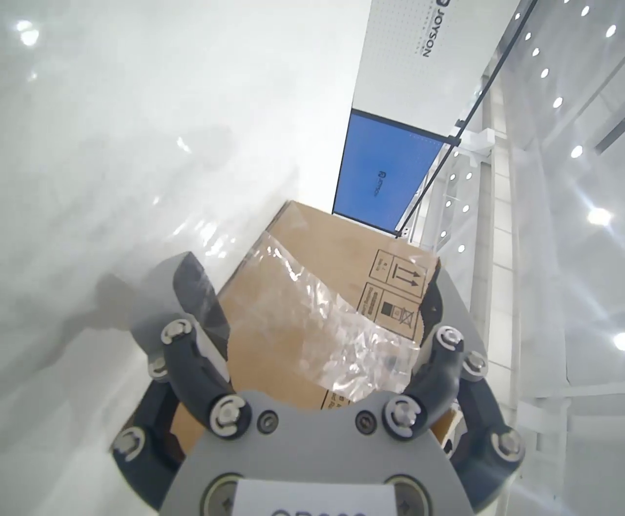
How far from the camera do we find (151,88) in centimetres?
7.7

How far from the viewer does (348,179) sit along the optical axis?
2.81 metres

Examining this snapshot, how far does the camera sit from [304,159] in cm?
24.7

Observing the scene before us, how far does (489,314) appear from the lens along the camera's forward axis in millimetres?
7673

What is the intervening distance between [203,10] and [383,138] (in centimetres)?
251.1

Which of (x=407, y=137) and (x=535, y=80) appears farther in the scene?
(x=535, y=80)

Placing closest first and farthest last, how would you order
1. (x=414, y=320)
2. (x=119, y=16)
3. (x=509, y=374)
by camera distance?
(x=119, y=16) → (x=414, y=320) → (x=509, y=374)

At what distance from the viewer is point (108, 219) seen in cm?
8.1

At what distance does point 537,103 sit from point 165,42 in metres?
11.82

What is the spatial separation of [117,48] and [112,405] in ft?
0.52

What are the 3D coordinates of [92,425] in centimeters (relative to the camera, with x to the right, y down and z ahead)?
(-11.3, 8.4, 10.6)

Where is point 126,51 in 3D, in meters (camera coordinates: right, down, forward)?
(-0.059, -0.063, 0.064)

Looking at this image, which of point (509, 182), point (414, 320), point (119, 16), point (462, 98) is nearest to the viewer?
point (119, 16)

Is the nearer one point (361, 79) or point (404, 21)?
point (404, 21)

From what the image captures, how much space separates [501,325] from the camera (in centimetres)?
756.7

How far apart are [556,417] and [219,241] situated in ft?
29.39

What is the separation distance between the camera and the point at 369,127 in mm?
2207

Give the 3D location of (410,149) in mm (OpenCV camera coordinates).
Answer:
(893, -1049, 2228)

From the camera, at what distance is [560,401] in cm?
535.1

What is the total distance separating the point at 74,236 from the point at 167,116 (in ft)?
0.18

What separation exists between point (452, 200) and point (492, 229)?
1.69 m

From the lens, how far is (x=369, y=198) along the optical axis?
2.92 metres

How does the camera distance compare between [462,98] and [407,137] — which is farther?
[407,137]
